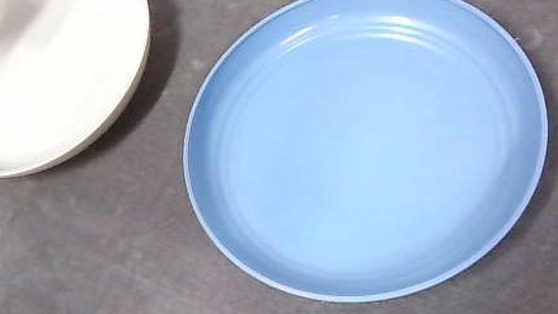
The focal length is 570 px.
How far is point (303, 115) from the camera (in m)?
0.361
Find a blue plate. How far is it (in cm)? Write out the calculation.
Location: (365, 143)
Edges: (184, 143), (545, 143)
Size in the image = 545 - 184 = 361 px
Actual size ~ 19.8 cm
Depth = focal length * actual size / size in the image = 570 * 19.8 / 361 = 31.3 cm
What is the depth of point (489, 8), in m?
0.357
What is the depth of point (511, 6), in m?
0.353
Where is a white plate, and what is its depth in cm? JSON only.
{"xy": [9, 104], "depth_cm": 43.2}
